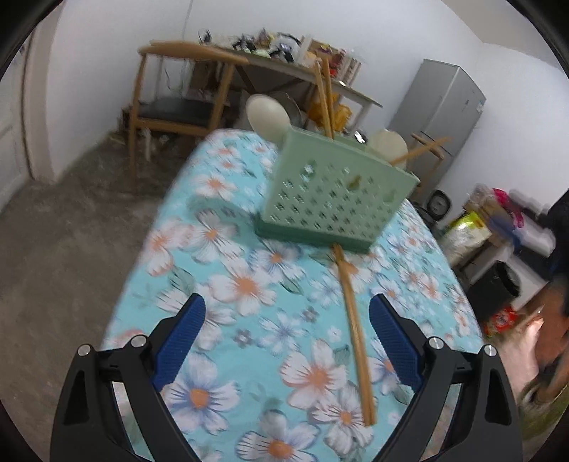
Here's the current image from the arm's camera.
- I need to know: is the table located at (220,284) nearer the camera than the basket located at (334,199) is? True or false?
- True
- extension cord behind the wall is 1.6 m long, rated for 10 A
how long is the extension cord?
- The extension cord is 1.6 m long.
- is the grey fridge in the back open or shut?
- The fridge is shut.
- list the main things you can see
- green bin, wooden sticks, floral tablecloth, chair, fridge
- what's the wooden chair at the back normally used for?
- It's normally used for sitting on.
